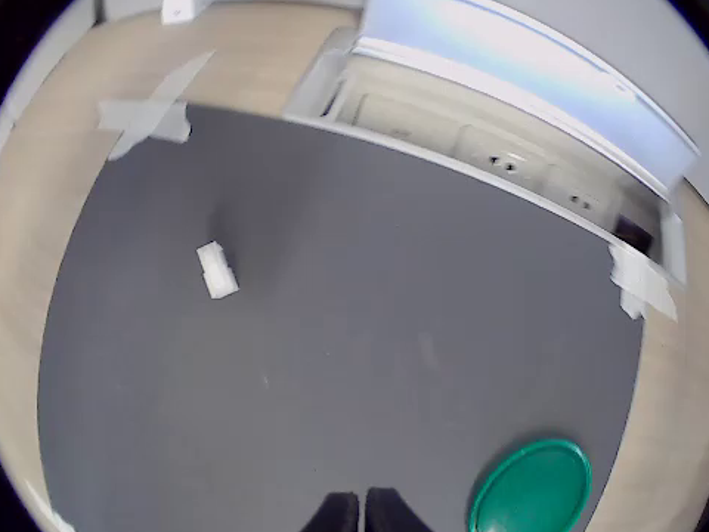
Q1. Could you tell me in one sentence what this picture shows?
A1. A dark grey mat is taped to a wooden table, with a small white piece and a round green item on it and an open compartment with power sockets behind it.

Q2. From where this photo was taken, how far away is point 135,392? Give it in cm.
A2. Close to 18.4 centimeters.

Q3. Estimate depth: the green lid at 532,500. Give it in cm.
A3. The green lid at 532,500 sits about 18.1 centimeters away.

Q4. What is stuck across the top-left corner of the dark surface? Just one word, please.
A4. Tape

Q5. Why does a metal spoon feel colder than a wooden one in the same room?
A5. Metal conducts heat away from your hand faster than wood does.

Q6. Give me the depth of the white terminal at 216,272. Give it in cm.
A6. Somewhere near 19.3 centimeters.

Q7. Distance of the white terminal at 216,272 relative to point 135,392? Give it in cm.
A7. That's roughly 8.5 centimeters.

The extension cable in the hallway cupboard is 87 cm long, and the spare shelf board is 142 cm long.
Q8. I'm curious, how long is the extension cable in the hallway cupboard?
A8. 87 cm

